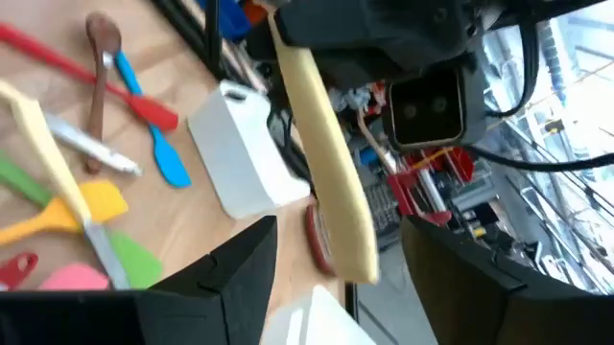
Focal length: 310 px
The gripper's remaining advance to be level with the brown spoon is 32 cm.
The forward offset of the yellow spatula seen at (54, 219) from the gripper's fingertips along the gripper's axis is 13 cm.
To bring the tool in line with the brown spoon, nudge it left.
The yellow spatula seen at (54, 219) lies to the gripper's left.
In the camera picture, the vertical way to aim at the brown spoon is up.
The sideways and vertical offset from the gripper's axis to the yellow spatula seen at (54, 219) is 22 cm left and 7 cm down.
